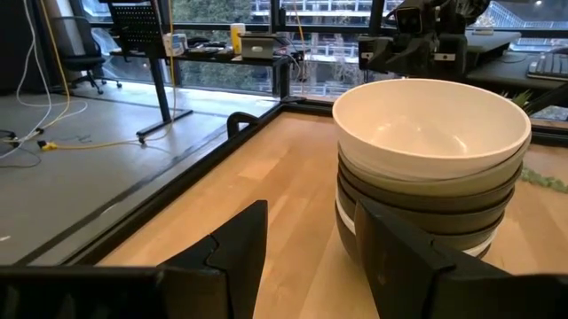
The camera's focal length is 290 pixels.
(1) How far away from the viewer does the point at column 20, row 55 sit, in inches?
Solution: Estimated at 127.1 in.
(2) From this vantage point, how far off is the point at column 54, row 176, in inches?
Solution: About 81.2 in.
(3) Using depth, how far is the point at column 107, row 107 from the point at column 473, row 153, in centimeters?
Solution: The distance is about 391.9 cm.
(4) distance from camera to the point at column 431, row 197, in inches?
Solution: 8.2 in or so.
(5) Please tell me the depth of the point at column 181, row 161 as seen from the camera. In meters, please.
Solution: Around 2.297 m.
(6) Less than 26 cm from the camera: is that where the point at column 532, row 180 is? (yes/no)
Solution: No.
